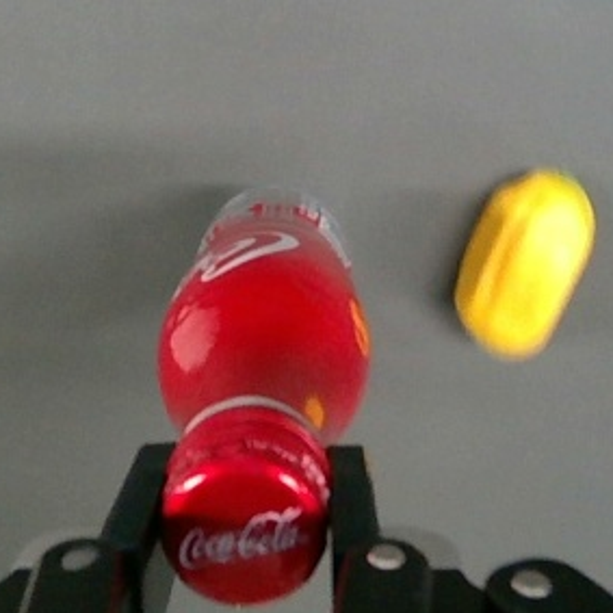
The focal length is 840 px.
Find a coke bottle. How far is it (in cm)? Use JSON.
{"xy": [263, 341], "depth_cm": 17.2}
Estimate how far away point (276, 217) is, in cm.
23.4
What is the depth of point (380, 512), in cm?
43.3
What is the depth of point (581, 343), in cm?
40.4
